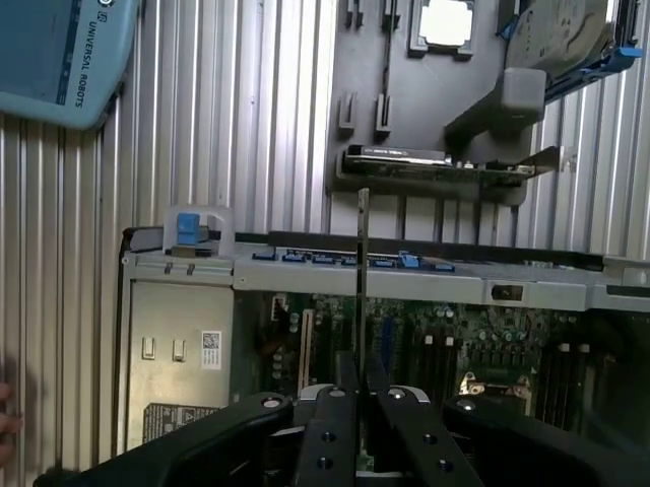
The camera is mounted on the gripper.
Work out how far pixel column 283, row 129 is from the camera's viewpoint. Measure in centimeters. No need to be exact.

41 centimeters

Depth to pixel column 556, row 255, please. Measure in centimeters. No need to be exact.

40 centimeters

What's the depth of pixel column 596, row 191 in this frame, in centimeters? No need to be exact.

42 centimeters

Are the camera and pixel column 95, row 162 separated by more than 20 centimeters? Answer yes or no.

yes

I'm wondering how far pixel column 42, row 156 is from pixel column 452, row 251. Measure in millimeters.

434 millimeters

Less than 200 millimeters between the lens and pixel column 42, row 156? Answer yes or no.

no

